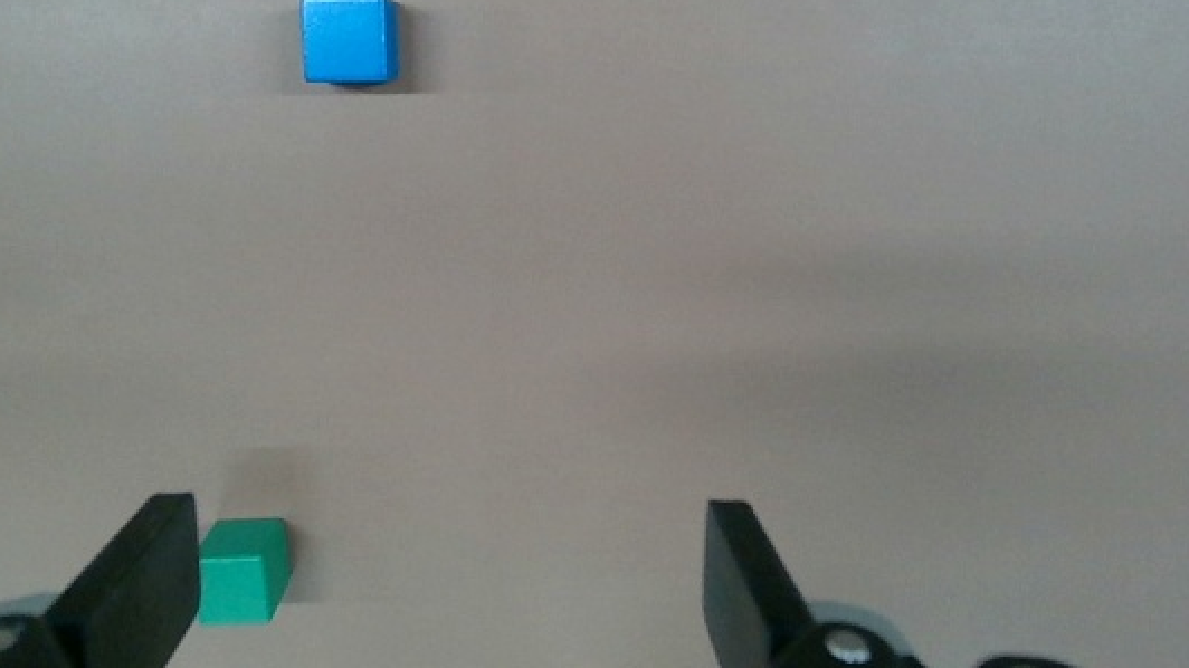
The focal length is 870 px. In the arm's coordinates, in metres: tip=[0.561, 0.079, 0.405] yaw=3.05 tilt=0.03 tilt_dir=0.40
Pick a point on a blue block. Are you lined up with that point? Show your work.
Blue block: at (349, 30)
Where the gripper would land: (510, 216)
Offset right in the image ~ -0.092 m
Offset up in the image ~ 0.118 m
Image right, in the arm's axes = (cos(yaw), sin(yaw)) = (cos(3.05), sin(3.05)) = (-0.996, 0.091)
Image up, in the arm's axes = (-sin(yaw), cos(yaw)) = (-0.091, -0.996)
Move = offset right * image right + offset up * image up = -0.092 * (-0.996, 0.091) + 0.118 * (-0.091, -0.996) = (0.081, -0.126) m
Target = tip + move = (0.561, 0.079) + (0.081, -0.126) = (0.642, -0.047) m
Distance to move = sqrt(0.081**2 + (-0.126)**2) = 0.150 m
Lined up (within 0.02 m)? 0.150 >= 0.02, so no
